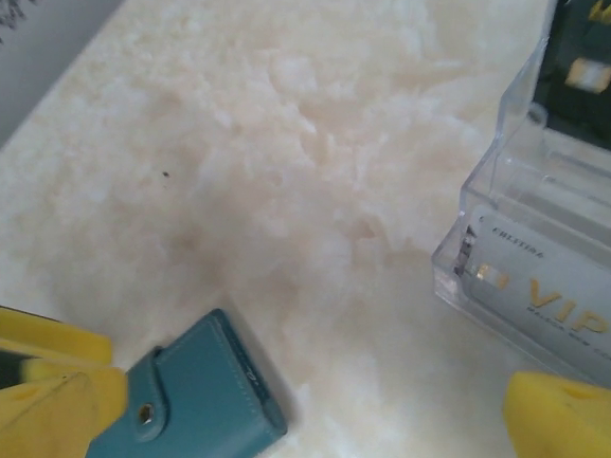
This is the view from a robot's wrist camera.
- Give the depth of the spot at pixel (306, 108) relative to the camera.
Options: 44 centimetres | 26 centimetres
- 26 centimetres
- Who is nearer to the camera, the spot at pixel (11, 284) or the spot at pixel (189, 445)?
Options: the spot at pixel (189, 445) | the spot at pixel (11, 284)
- the spot at pixel (189, 445)
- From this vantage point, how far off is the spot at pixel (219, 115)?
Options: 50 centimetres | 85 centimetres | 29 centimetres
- 29 centimetres
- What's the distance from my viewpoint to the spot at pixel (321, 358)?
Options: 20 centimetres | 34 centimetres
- 20 centimetres
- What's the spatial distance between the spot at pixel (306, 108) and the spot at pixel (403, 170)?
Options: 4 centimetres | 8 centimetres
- 8 centimetres
